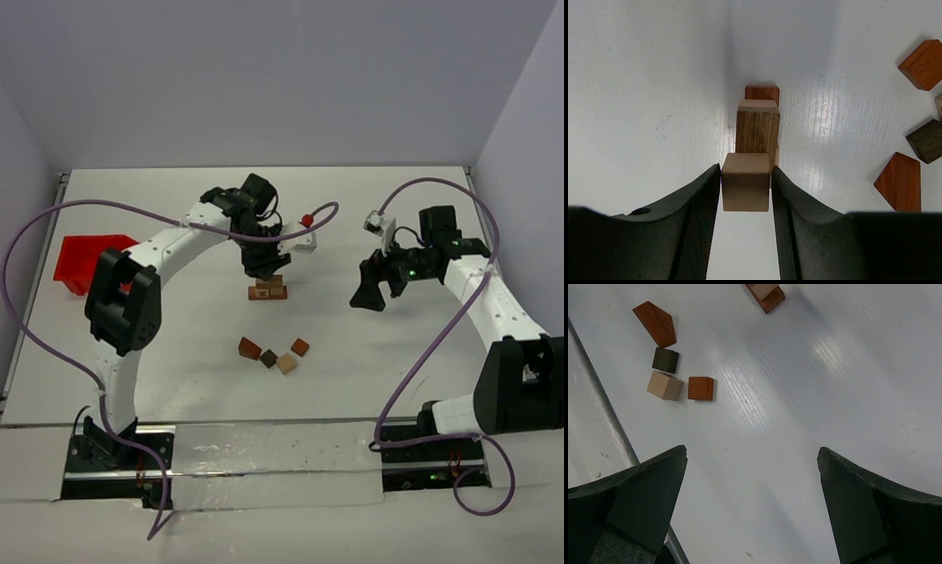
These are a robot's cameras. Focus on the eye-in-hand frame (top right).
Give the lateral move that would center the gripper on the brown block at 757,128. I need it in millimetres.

8mm right

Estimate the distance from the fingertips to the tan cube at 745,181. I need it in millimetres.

around 12mm

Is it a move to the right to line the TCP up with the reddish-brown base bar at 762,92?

yes

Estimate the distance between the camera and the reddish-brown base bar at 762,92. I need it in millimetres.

around 195mm

